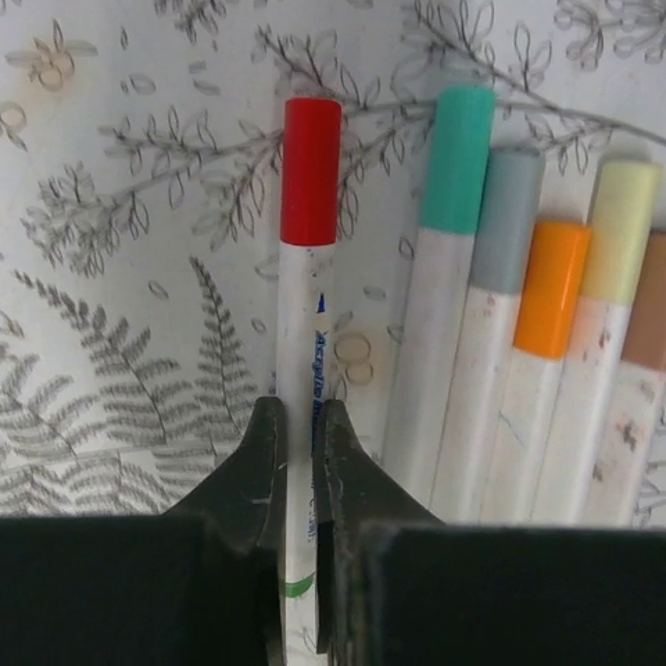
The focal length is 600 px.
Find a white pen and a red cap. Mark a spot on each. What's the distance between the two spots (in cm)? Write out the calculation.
White pen: at (619, 211), depth ≈ 12.9 cm
Red cap: at (312, 131), depth ≈ 12.2 cm
Difference across the image ≈ 6.8 cm
Depth difference = 12.9 − 12.2 = 0.7 cm
Total distance = √(difference across the image² + depth difference²) = √(6.8² + 0.7²) = 6.8 cm
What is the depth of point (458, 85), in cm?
13.1
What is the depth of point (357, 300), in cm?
14.5
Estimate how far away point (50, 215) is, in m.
0.140
